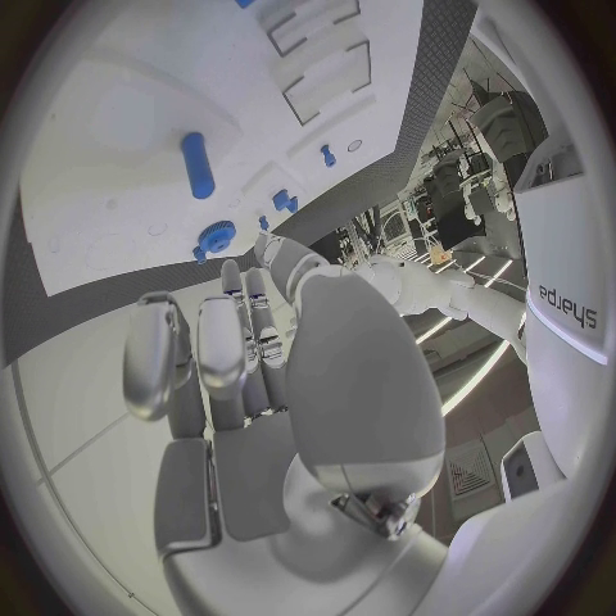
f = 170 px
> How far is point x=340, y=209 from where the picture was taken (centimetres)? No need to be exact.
The camera is 47 centimetres from point x=340, y=209.
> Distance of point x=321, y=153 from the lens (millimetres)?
Estimated at 183 millimetres.
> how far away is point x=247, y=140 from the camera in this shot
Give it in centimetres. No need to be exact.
I'd estimate 12 centimetres.
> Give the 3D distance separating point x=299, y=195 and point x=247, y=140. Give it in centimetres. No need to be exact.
Looks like 15 centimetres.
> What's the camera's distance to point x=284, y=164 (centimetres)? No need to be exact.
About 18 centimetres.
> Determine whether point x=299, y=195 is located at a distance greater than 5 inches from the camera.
Yes
